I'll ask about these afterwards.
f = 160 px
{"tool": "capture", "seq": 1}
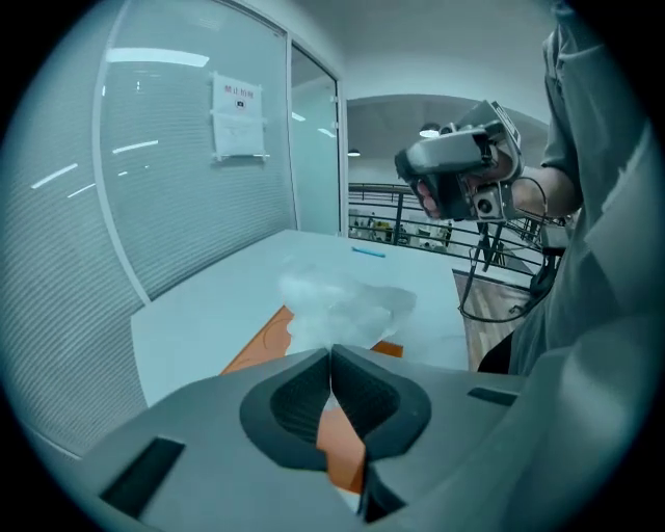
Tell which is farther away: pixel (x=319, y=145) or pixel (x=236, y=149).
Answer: pixel (x=319, y=145)
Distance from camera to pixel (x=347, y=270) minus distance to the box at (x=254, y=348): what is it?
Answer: 13.4 inches
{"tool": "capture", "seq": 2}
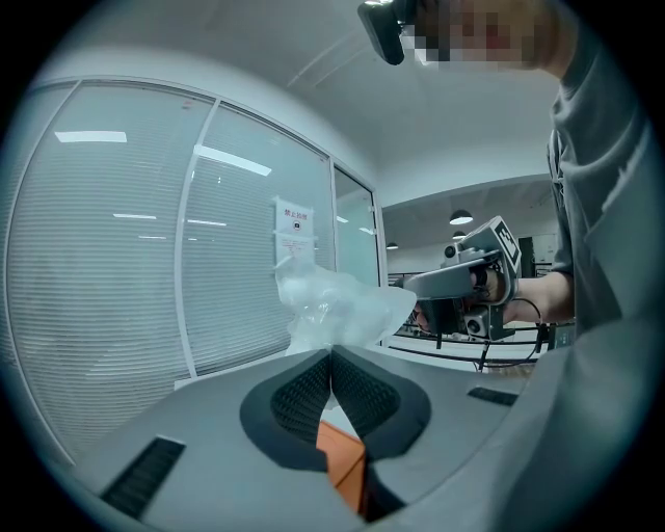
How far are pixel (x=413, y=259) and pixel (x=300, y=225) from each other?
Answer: 242.5 inches
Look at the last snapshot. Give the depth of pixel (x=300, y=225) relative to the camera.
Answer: 42.4 inches
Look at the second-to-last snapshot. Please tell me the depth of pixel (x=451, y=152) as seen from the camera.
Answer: 3.6 inches
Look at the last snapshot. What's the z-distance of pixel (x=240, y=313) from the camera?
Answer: 29.8 inches
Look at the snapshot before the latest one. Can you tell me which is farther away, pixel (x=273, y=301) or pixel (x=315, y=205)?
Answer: pixel (x=315, y=205)
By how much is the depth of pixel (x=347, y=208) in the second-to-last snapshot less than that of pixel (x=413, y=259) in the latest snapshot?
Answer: 160.2 inches
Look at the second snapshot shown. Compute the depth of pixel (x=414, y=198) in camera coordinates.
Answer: 73.4 inches
